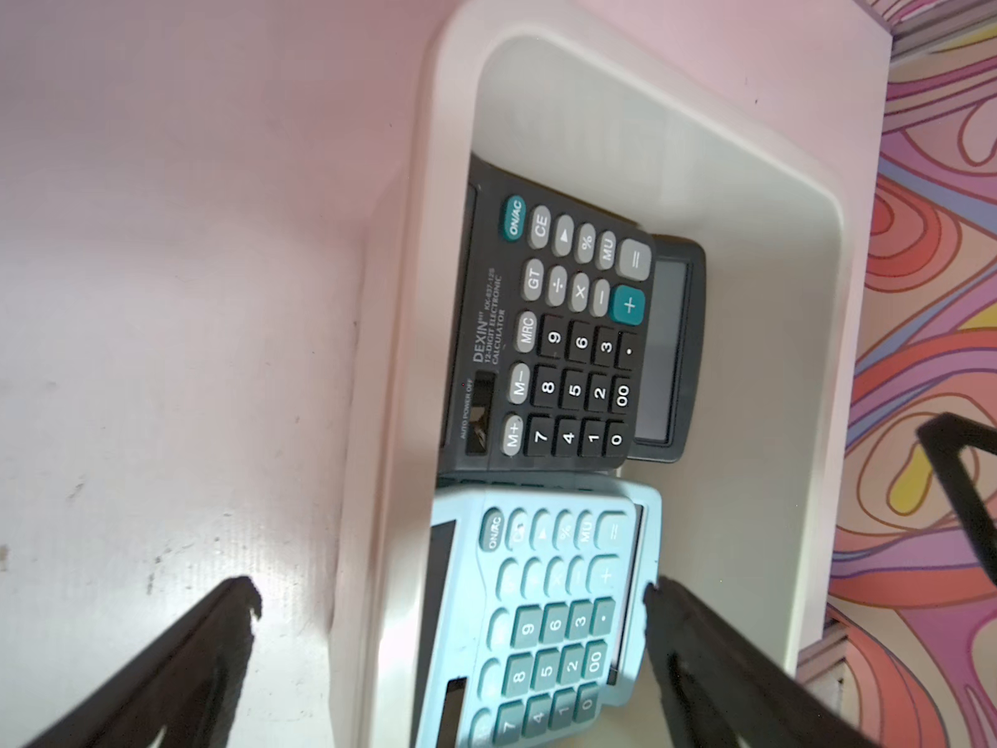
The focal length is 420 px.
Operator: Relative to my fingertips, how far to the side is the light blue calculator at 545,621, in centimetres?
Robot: right: 4.7 cm
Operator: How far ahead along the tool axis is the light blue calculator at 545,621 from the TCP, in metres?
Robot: 0.065 m
